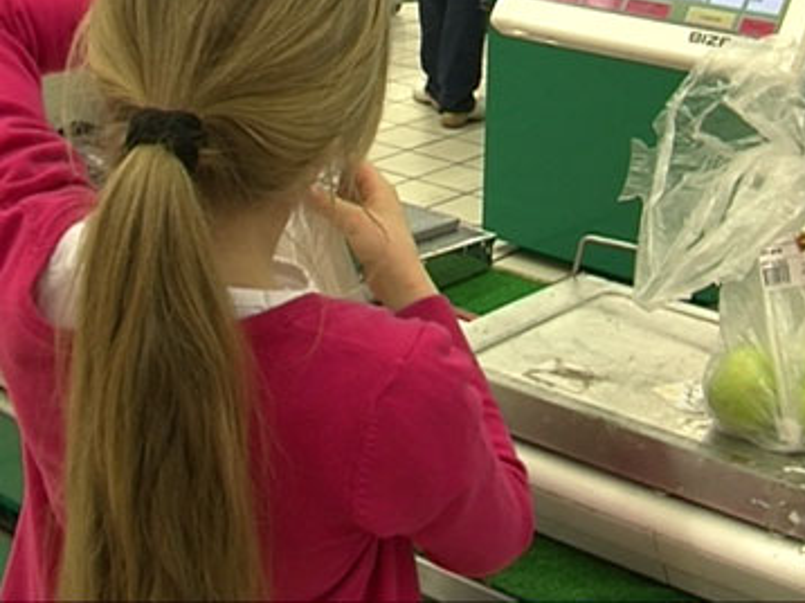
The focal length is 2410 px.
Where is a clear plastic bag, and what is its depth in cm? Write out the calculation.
Pixel: (756, 246)
Opposite edges: (711, 57), (801, 448)
Span in the image = √((801 − 711)² + (448 − 57)²) = 401 px
Real span ≈ 31.4 cm
Distance = focal length × real span / span in the image = 2410 × 31.4 / 401 = 188.7 cm
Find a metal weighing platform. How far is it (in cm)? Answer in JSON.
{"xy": [659, 410], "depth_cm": 192.6}
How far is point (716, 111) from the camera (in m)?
1.960
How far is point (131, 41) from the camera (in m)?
1.644
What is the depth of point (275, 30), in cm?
162.5
